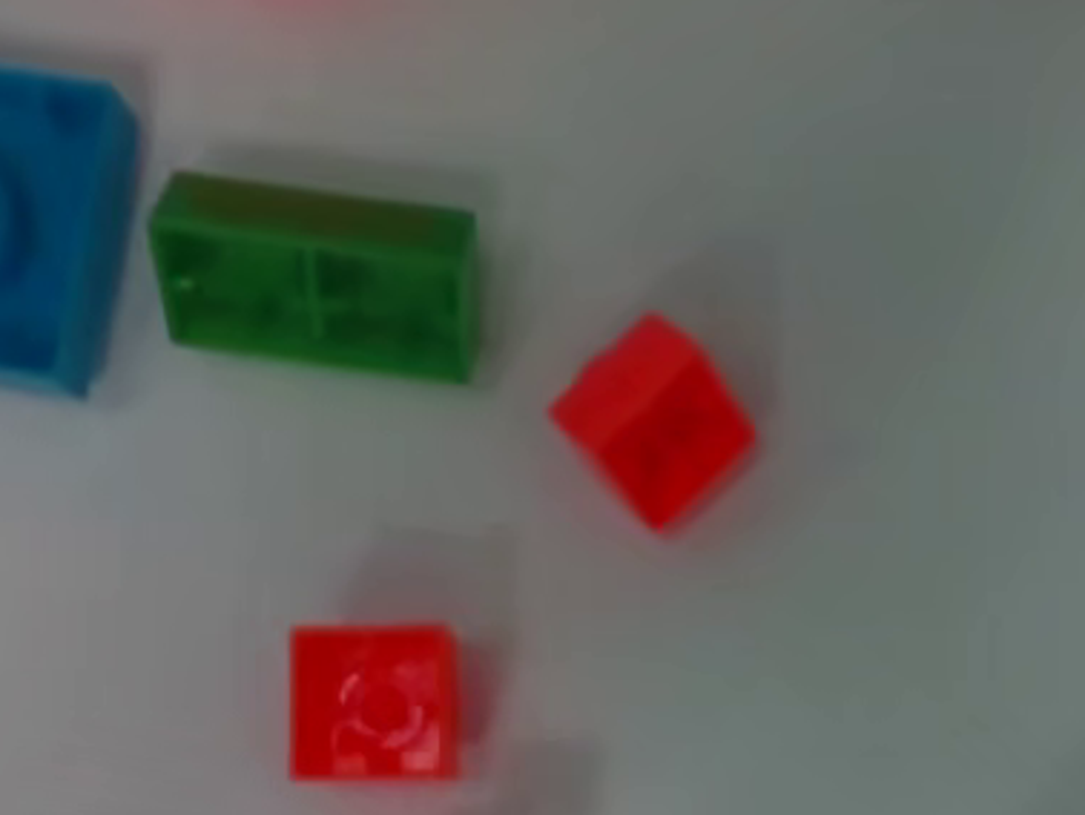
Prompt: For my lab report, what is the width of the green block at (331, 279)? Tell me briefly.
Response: About 1.7 centimeters, judging by the image.

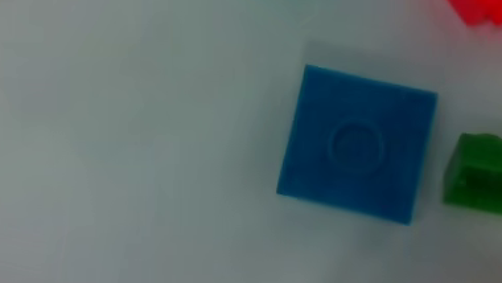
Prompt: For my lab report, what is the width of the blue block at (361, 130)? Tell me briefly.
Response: About 3.2 centimeters, judging by the image.

